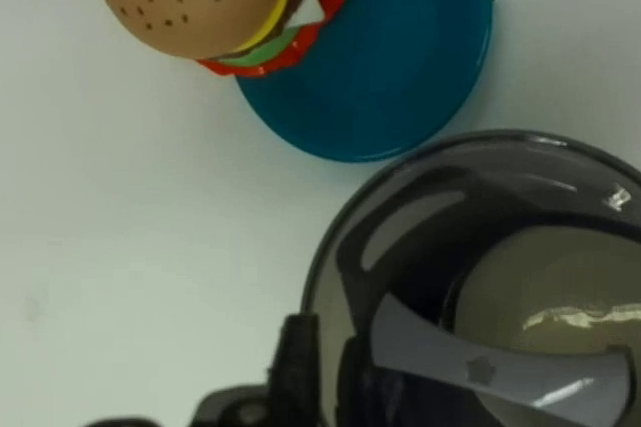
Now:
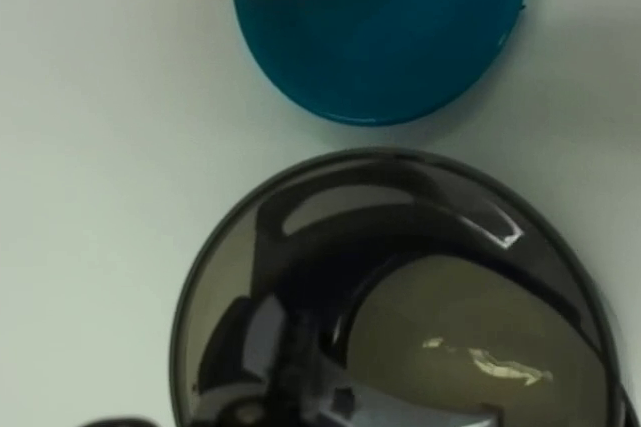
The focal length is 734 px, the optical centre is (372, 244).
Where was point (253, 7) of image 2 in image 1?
[261, 92]
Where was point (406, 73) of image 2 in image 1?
[414, 95]
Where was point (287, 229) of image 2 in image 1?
[365, 264]
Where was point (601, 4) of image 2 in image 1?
out of view
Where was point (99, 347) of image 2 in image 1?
out of view
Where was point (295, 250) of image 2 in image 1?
[378, 280]
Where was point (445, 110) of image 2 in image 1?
[460, 114]
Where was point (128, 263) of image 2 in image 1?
[231, 358]
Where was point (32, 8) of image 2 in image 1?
[74, 168]
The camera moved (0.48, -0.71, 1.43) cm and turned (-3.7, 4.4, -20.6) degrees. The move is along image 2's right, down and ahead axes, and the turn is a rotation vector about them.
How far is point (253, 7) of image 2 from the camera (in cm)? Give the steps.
In image 1: (261, 92)
Lens distortion: small
Corrected for the turn = (261, 92) rotated by (3.7, -4.4, 20.6) degrees = (273, 0)
Parallax in x = 273 - 253 = 20 px
Pixels from centre = 273 - 372 = -99 px
Depth = (focal length × move right - pixels from centre × move ahead) / parallax = (734 × 0.48 - (-99) × 1.43) / 20 = (352.32 - (-141.57)) / 20 = 493.89 / 20 = 24.7 cm
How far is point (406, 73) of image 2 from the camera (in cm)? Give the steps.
In image 1: (414, 95)
Lens distortion: small
Corrected for the turn = (414, 95) rotated by (3.7, -4.4, 20.6) degrees = (418, 61)
Parallax in x = 418 - 406 = 12 px
Pixels from centre = 418 - 372 = 46 px
Depth = (focal length × move right - pixels from centre × move ahead) / parallax = (734 × 0.48 - 46 × 1.43) / 12 = (352.32 - 65.78) / 12 = 286.54 / 12 = 23.9 cm
